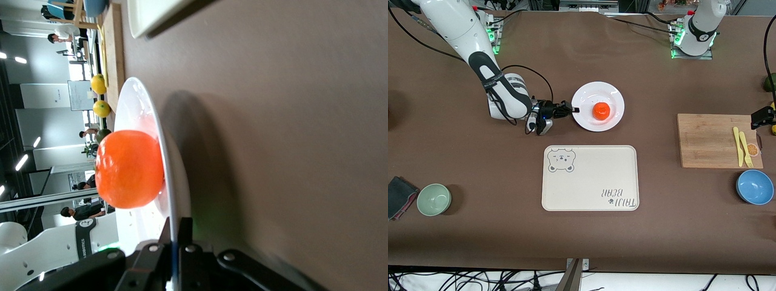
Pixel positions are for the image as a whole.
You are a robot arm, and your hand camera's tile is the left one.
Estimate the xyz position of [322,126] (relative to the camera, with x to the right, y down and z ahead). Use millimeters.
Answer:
(46, -7, 85)

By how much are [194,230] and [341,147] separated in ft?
0.543

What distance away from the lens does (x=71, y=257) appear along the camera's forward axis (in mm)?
571

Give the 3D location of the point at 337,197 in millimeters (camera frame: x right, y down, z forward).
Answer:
(50, 18, 82)

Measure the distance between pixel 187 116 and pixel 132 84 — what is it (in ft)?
0.200

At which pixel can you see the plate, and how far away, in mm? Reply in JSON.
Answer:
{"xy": [173, 200], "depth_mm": 131}

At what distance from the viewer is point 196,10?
0.168 m

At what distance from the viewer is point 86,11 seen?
67.0 cm

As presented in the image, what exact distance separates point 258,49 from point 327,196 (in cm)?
7.3

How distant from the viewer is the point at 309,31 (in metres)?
0.086

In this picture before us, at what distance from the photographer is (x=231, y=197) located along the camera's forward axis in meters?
0.151

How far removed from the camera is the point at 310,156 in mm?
91

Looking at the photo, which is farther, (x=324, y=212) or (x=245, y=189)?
(x=245, y=189)

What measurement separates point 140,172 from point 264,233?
3.91 inches

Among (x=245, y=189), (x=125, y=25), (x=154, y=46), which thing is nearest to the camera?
(x=245, y=189)

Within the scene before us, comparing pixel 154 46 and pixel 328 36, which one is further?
pixel 154 46

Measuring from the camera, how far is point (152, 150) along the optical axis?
7.41 inches

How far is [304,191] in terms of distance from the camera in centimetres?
9.6
